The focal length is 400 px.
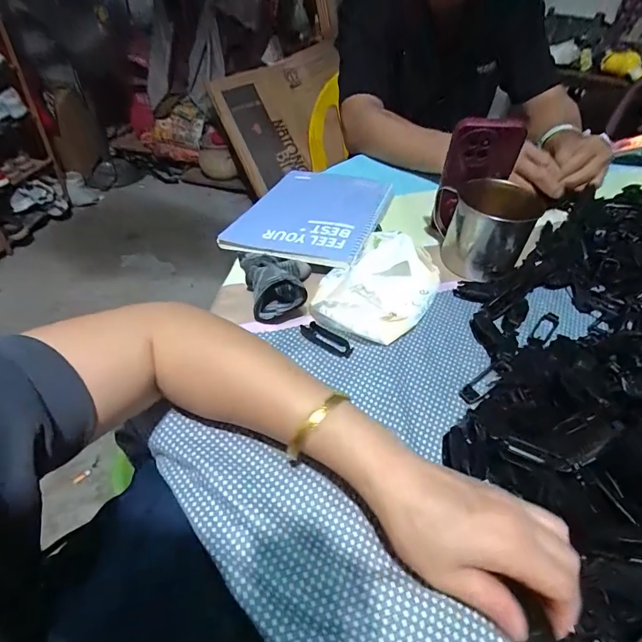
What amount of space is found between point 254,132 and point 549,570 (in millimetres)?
2613

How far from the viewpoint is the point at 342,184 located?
2.258 feet

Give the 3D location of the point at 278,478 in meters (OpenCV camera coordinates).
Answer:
(-0.031, 0.117, 0.294)

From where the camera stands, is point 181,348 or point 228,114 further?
point 228,114

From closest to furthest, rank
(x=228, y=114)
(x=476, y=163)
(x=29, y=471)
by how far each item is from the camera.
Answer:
(x=29, y=471) < (x=476, y=163) < (x=228, y=114)

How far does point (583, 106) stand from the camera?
5.947 feet

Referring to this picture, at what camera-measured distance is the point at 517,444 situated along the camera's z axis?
28.9 centimetres

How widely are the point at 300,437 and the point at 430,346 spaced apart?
0.628ft

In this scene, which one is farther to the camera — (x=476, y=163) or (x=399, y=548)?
(x=476, y=163)

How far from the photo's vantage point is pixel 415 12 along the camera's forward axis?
702 millimetres

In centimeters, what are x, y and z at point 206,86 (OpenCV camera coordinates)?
(-70.3, -144.3, 244.0)

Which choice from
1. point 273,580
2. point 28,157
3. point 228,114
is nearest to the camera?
point 273,580

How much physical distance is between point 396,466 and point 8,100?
2434 millimetres

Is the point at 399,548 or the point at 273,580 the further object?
the point at 273,580

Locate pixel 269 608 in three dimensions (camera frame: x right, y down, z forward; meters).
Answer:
(-0.030, 0.168, 0.232)

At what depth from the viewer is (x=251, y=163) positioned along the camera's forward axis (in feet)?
8.630

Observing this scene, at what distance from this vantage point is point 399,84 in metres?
0.835

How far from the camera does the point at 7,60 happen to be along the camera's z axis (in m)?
1.821

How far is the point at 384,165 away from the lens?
0.705 metres

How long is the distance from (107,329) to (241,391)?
0.349 ft

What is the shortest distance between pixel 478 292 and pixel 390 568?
302 mm

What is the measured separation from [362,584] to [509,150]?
45.3 cm

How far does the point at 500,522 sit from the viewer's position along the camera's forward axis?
217mm
